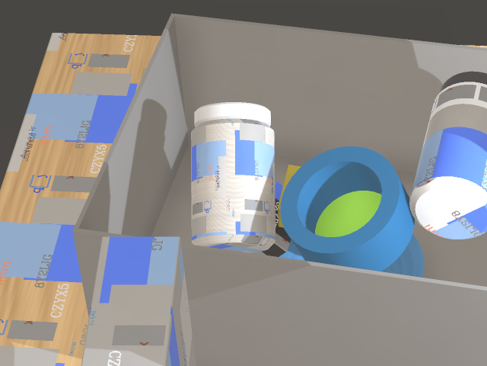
Depth reading at the jar located at (233, 178)?
Answer:
1.40 m
I'm wondering how far the point at (285, 156) is from the jar located at (233, 178).
Answer:
0.24 m
What is the depth value of the point at (336, 78)?
Answer:
1.55 m
